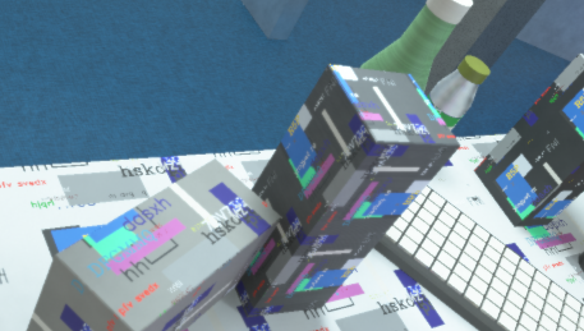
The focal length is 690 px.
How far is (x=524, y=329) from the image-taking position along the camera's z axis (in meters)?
0.649

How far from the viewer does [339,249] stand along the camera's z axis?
1.654ft

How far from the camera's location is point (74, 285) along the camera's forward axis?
1.262 feet

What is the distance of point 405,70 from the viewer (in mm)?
565

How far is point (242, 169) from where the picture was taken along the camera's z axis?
0.652m

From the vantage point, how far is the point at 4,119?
67.38 inches

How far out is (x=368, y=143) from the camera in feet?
1.382
